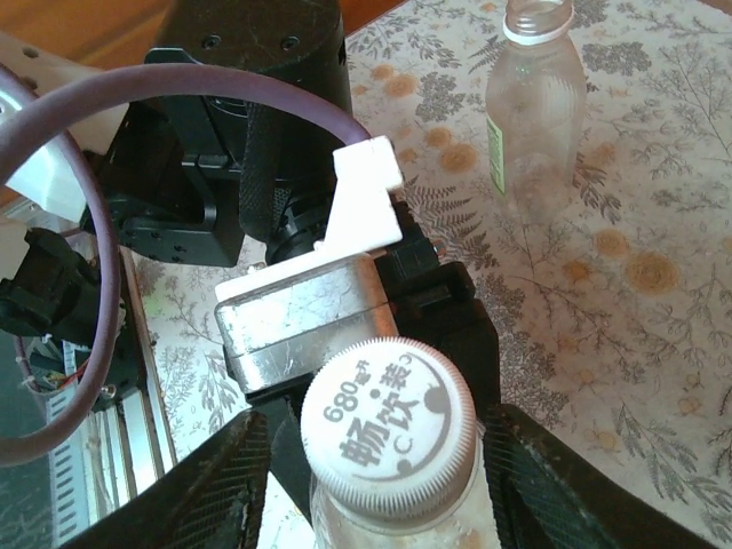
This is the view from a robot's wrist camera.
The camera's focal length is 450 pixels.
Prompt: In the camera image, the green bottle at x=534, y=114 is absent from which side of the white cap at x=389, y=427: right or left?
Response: left

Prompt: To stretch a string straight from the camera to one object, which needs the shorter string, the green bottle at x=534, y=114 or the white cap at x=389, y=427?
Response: the white cap

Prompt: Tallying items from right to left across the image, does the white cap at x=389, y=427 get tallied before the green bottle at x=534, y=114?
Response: no

